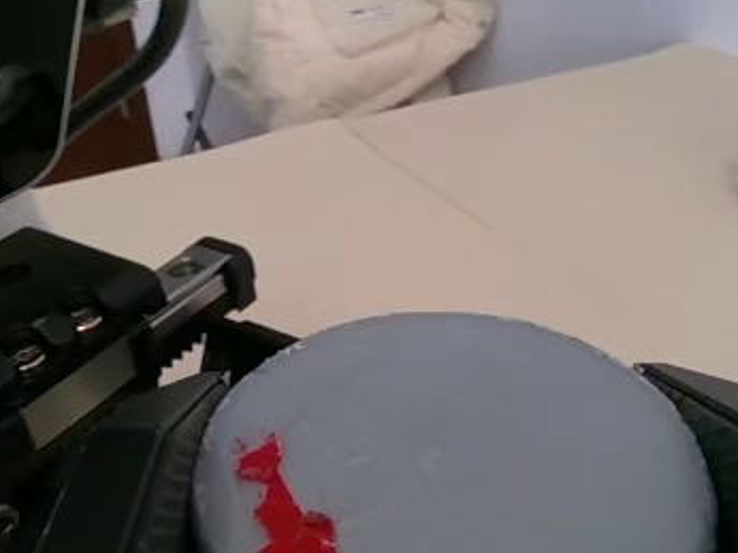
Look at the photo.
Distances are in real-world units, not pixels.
[INFO] the spot at pixel (649, 496) to the spot at pixel (190, 297) straight line: 92 mm
[INFO] camera depth of the spot at pixel (649, 43): 871 mm
[INFO] the spot at pixel (389, 357) → the spot at pixel (457, 551) length: 26 mm
